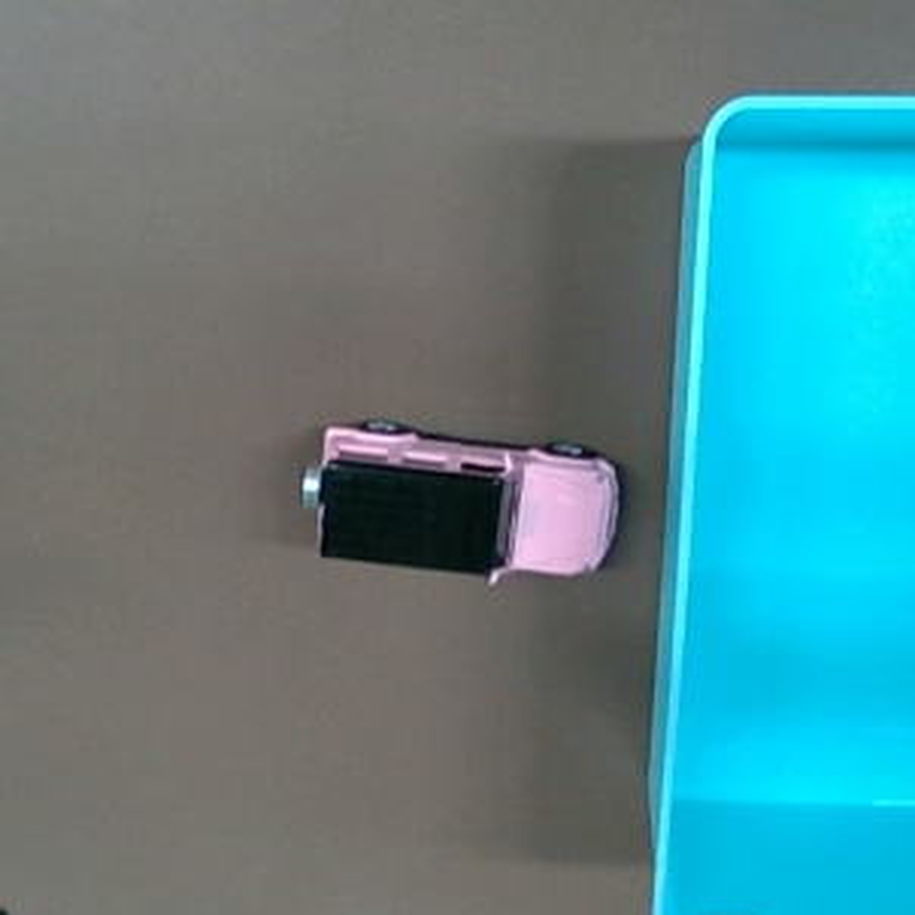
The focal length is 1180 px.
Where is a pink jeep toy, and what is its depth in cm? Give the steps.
Pixel: (398, 495)
Opposite edges: (303, 484), (613, 521)
Apparent span = √((613 − 303)² + (521 − 484)²) = 312 px
True span ≈ 12.7 cm
Depth = focal length × true span / apparent span = 1180 × 12.7 / 312 = 48.0 cm
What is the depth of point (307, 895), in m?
0.572
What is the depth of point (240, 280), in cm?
49.2
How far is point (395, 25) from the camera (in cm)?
46.1
